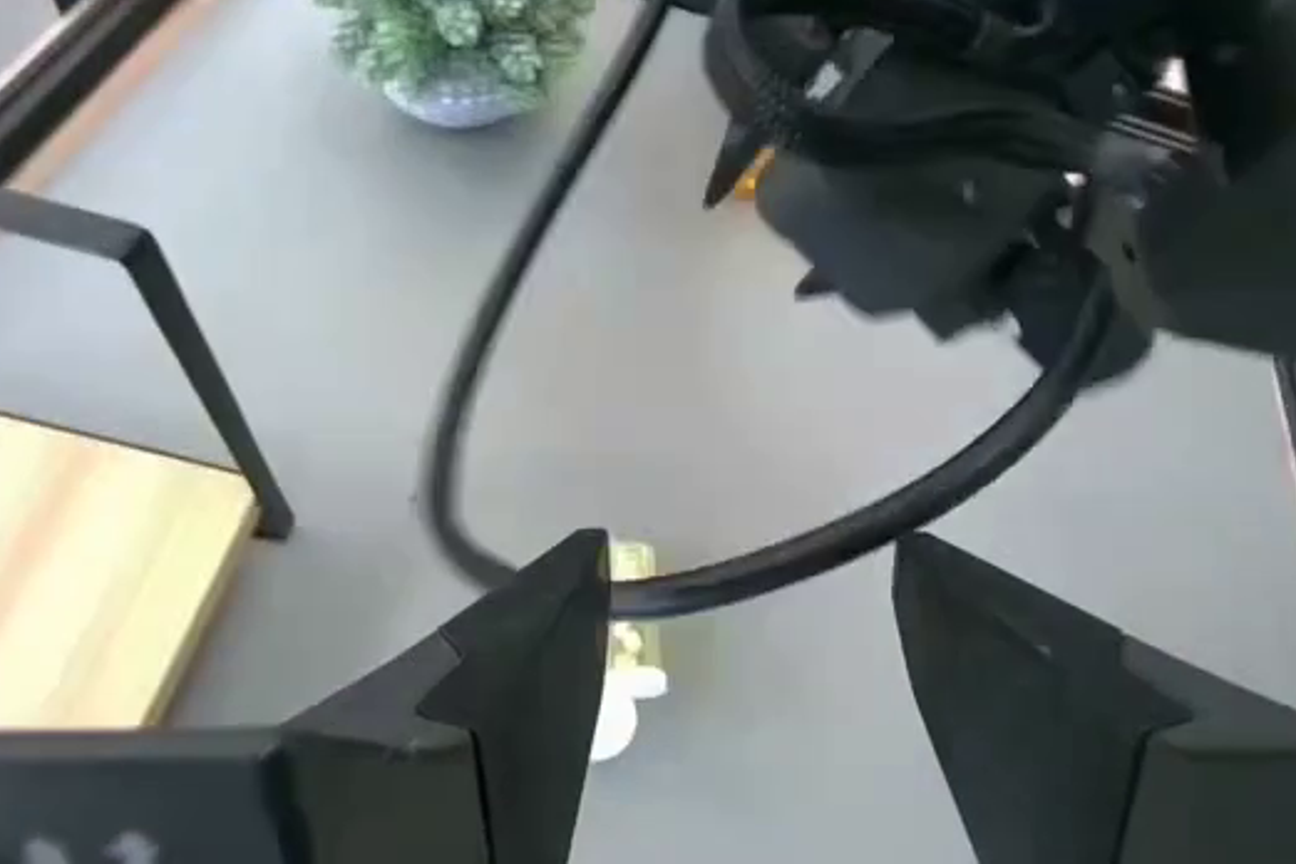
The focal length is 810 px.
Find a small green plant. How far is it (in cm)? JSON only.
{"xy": [435, 23], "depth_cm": 37.3}
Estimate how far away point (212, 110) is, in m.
0.44
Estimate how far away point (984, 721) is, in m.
0.08
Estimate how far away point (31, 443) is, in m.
0.29
